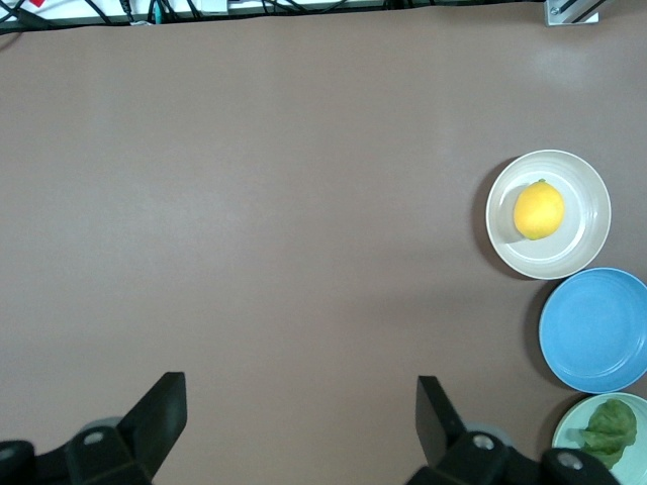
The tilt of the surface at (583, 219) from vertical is 78 deg.
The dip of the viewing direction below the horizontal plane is 87 deg.
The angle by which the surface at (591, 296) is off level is 2 deg.
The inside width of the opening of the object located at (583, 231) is 18.2 centimeters.
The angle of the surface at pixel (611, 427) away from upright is 62 deg.
